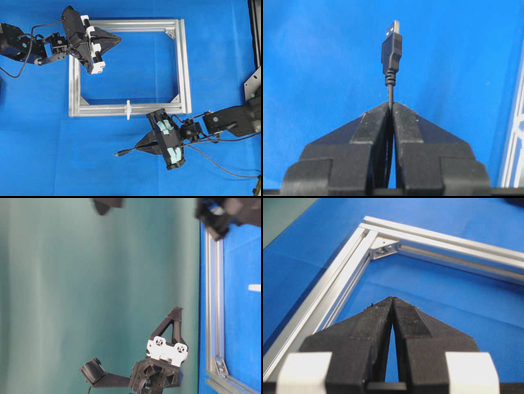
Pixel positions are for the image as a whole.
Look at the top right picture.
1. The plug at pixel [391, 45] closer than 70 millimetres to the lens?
No
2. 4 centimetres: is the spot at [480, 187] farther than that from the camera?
Yes
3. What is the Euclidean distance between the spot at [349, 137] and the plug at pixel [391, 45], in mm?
89 millimetres
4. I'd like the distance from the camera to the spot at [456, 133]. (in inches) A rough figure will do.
9 inches
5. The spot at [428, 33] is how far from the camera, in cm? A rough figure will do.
25 centimetres
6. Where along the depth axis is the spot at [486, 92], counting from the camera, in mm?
233 millimetres
